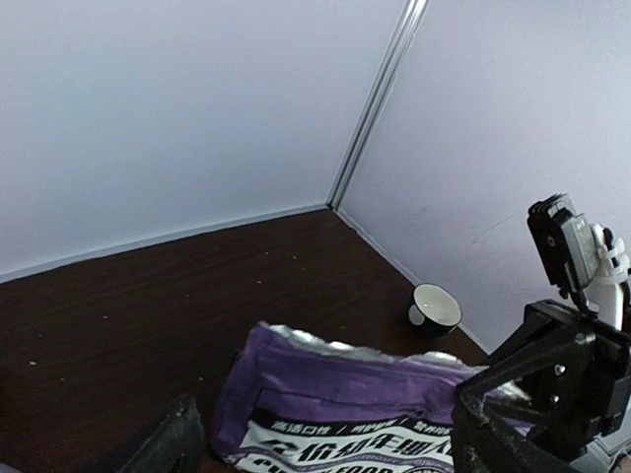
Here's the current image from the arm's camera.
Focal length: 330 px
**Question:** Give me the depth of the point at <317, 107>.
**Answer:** ~68.7 centimetres

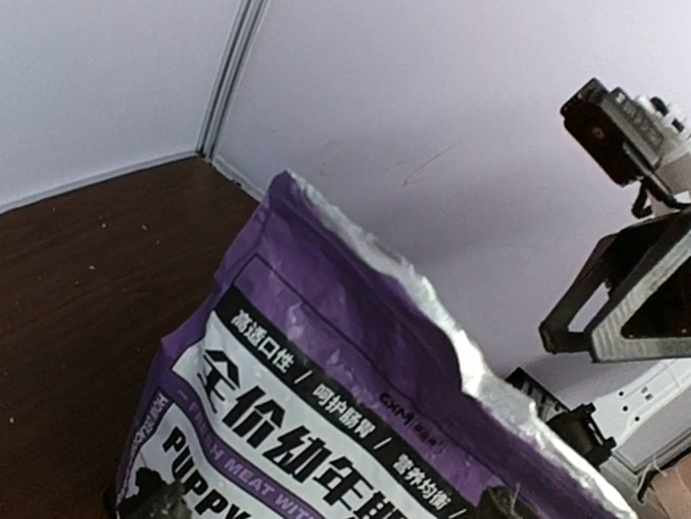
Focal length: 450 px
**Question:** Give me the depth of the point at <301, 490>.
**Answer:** ~19.6 centimetres

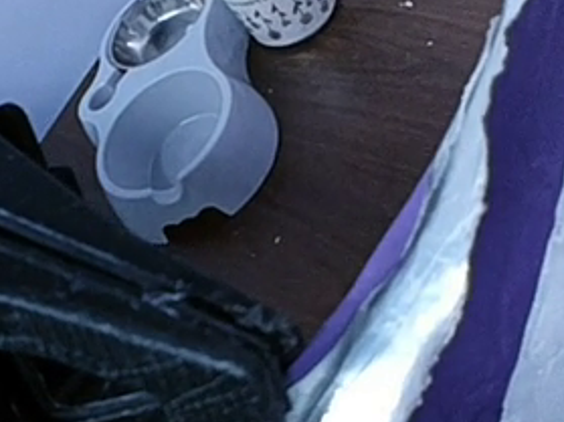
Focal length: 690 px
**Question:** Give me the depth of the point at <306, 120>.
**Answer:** ~55.5 centimetres

